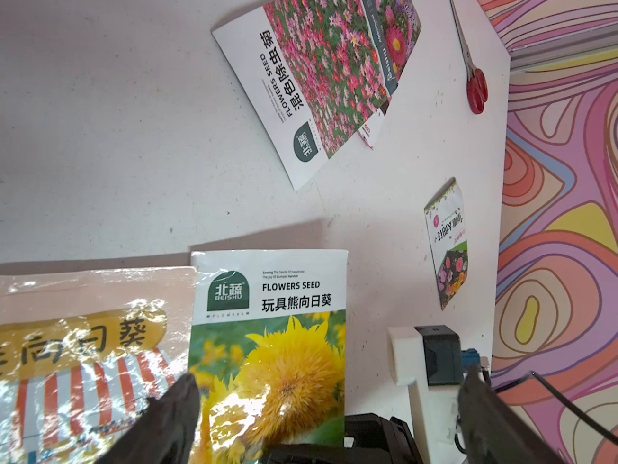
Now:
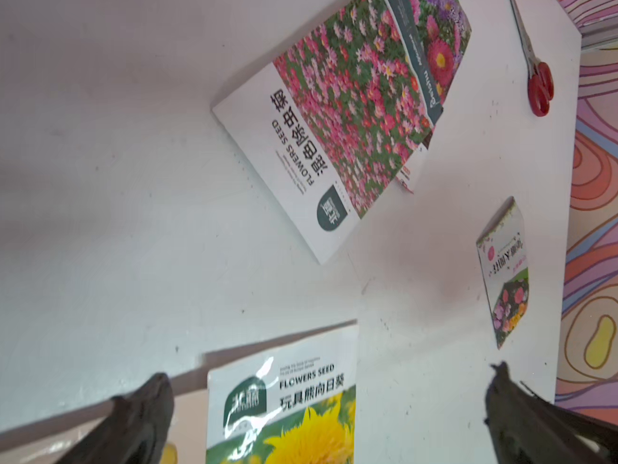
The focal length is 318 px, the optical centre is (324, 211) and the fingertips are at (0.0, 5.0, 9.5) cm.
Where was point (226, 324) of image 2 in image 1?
[214, 220]
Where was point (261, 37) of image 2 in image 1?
out of view
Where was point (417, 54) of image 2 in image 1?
[378, 32]
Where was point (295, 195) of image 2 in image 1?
[276, 122]
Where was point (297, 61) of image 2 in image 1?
[282, 11]
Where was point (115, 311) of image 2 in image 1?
[120, 181]
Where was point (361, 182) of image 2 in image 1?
[330, 127]
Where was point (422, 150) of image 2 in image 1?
[380, 115]
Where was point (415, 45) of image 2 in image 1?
[376, 24]
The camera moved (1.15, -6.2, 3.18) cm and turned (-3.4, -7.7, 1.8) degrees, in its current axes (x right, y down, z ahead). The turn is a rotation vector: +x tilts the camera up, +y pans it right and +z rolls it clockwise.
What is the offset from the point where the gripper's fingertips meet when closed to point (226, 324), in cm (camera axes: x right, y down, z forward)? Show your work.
In image 1: (214, 220)
Lens distortion: small
With the camera's turn undone = (214, 220) rotated by (3.4, 7.7, -1.8) degrees = (260, 204)
Shift in y = 204 - 324 = -120 px
Pixels from centre = 204 - 211 = -7 px
Depth = (focal length × move down - pixels from centre × move ahead) / shift = (318 × (-6.2) - (-7) × 3.18) / (-120) = (-1971.6 - (-22.26)) / (-120) = -1949.34 / (-120) = 16.2 cm
Right of the camera ≈ -5.0 cm
Down from the camera ≈ 5.4 cm
Offset = (right, down, depth) - fingertips = (-5.0, 5.4, 16.2) - (0.0, 5.0, 9.5) = (-5.0, 0.4, 6.7) cm
Would the fingertips close on that exact spot? no
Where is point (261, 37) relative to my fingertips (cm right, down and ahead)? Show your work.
In image 1: out of view, so can't triangulate
Depth ≈ 17.4 cm
Right of the camera ≈ -3.5 cm
Down from the camera ≈ -8.9 cm
Offset = (right, down, depth) - fingertips = (-3.5, -8.9, 17.4) - (0.0, 5.0, 9.5) = (-3.5, -13.9, 7.9) cm
Would the fingertips close on that exact spot? no
